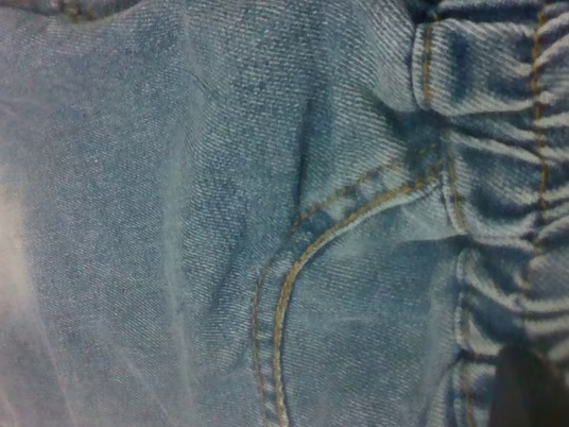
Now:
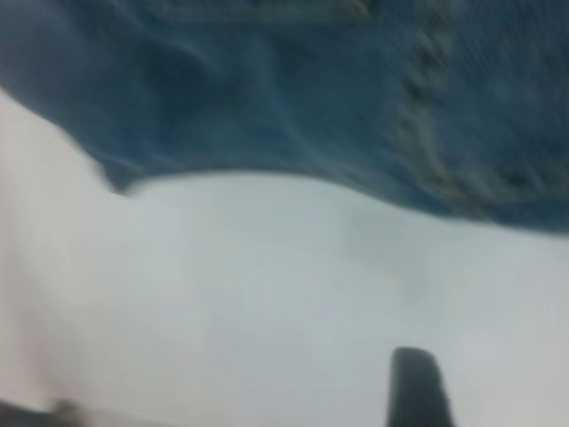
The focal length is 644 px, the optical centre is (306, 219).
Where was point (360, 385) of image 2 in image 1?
out of view
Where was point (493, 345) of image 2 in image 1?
out of view
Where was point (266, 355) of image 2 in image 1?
out of view
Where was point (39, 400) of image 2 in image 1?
out of view
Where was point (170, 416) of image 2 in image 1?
out of view
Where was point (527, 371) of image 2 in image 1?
out of view
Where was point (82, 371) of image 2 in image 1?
out of view
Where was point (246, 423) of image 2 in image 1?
out of view
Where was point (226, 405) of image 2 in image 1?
out of view
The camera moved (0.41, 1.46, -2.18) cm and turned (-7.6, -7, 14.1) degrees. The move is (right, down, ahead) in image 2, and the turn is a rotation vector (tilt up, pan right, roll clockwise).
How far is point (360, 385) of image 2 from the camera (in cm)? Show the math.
Match in image 1: out of view, so can't triangulate
Estimated depth ~ 26.1 cm
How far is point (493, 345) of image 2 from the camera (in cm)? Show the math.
Match in image 1: out of view, so can't triangulate
Estimated depth ~ 20.4 cm
